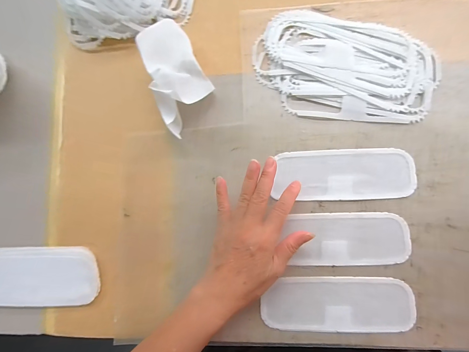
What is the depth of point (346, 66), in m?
0.307
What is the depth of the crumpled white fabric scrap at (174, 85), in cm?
30.9
